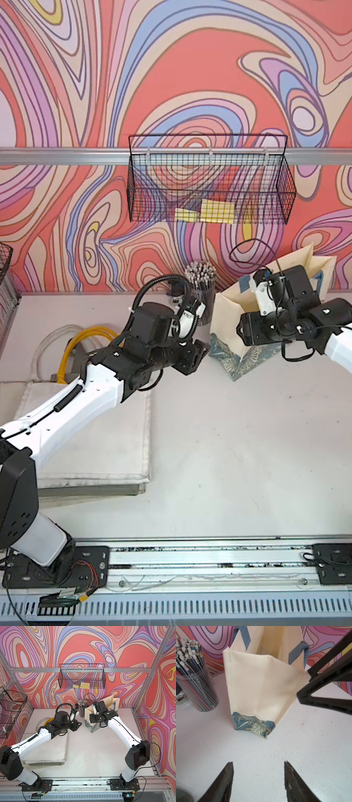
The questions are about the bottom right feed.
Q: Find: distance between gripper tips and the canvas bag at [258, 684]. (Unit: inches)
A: 4.8 inches
